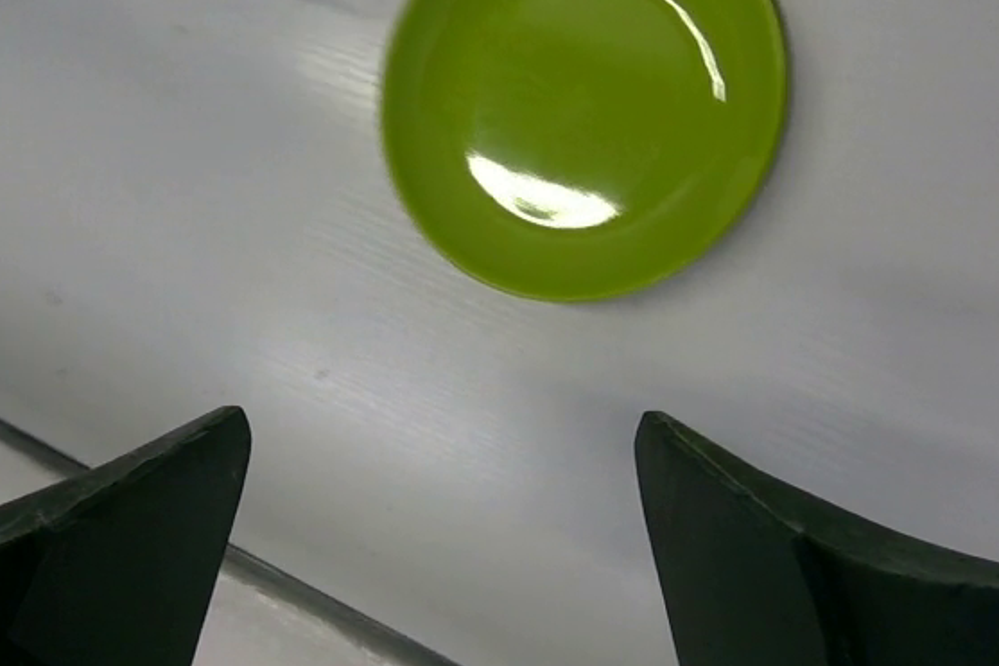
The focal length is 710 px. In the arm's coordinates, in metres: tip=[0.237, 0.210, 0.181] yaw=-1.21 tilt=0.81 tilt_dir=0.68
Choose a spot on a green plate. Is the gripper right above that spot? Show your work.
Green plate: at (583, 85)
Spot straight below the gripper: (575, 340)
Error right in the picture ≈ 0.004 m
Error up in the picture ≈ 0.103 m
Picture right, in the arm's axes = (cos(yaw), sin(yaw)) = (cos(-1.21), sin(-1.21)) = (0.353, -0.936)
Picture up, in the arm's axes = (-sin(yaw), cos(yaw)) = (0.936, 0.353)
Move = error right × picture right + error up × picture up = 0.004 × (0.353, -0.936) + 0.103 × (0.936, 0.353) = (0.098, 0.033) m
Target = tip + move = (0.237, 0.210) + (0.098, 0.033) = (0.335, 0.243) m
Length of the move = √(0.098² + 0.033²) = 0.103 m
Lined up (within 0.02 m)? 0.103 ≥ 0.02, so no
